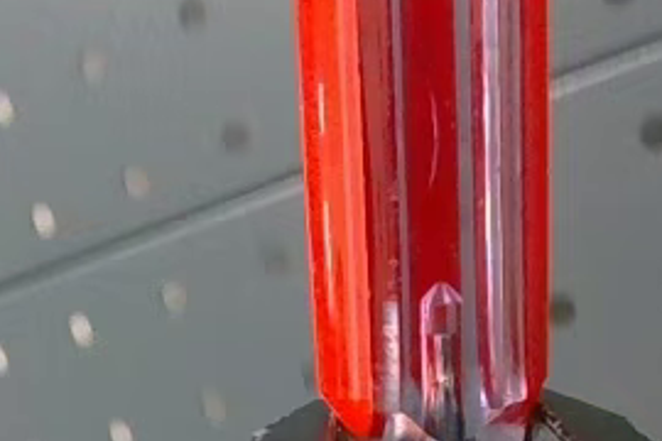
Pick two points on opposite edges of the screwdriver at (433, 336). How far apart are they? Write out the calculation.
Real size ≈ 2.2 cm
Endpoints: (317, 338), (545, 336)
Size in pixels = √((545 - 317)² + (338 - 336)²) = 228 px
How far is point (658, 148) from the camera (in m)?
0.17
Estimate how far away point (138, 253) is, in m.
0.21
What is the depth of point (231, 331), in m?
0.21
